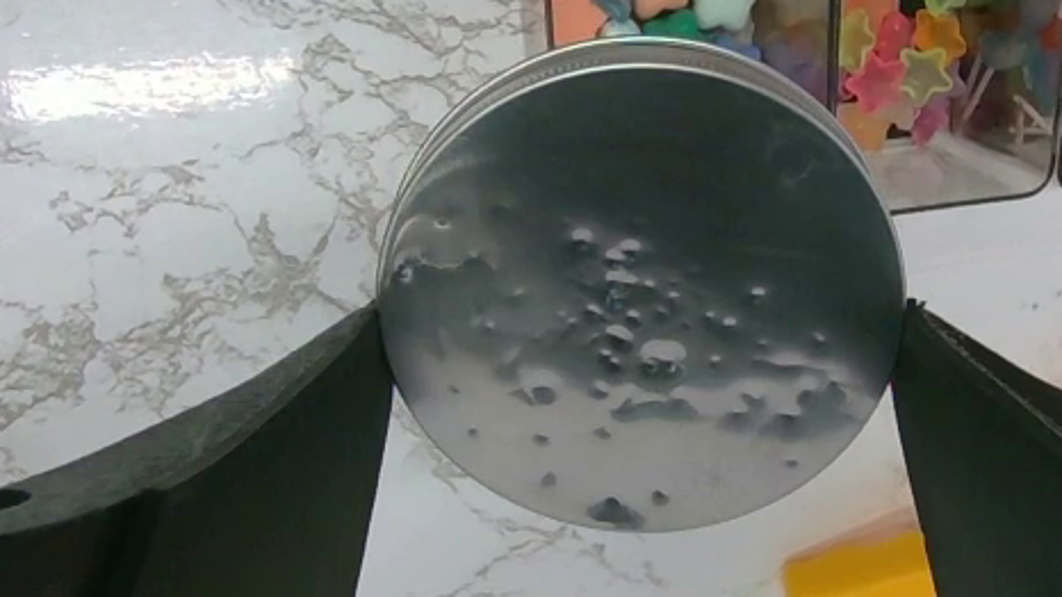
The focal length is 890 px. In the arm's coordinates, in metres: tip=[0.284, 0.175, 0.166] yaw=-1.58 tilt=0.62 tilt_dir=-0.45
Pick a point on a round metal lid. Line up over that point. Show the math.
Round metal lid: at (643, 263)
Where the gripper would land: (645, 331)
Error right in the picture ≈ -0.004 m
Error up in the picture ≈ 0.018 m
Picture right, in the arm's axes = (cos(yaw), sin(yaw)) = (cos(-1.58), sin(-1.58)) = (-0.009, -1.000)
Picture up, in the arm's axes = (-sin(yaw), cos(yaw)) = (1.000, -0.009)
Move = error right · picture right + error up · picture up = -0.004 · (-0.009, -1.000) + 0.018 · (1.000, -0.009) = (0.018, 0.004) m
Goal = tip + move = (0.284, 0.175) + (0.018, 0.004) = (0.302, 0.179) m
Length of the move = √(0.018² + 0.004²) = 0.018 m
Lined up already (within 0.02 m)? 0.018 < 0.02, so yes
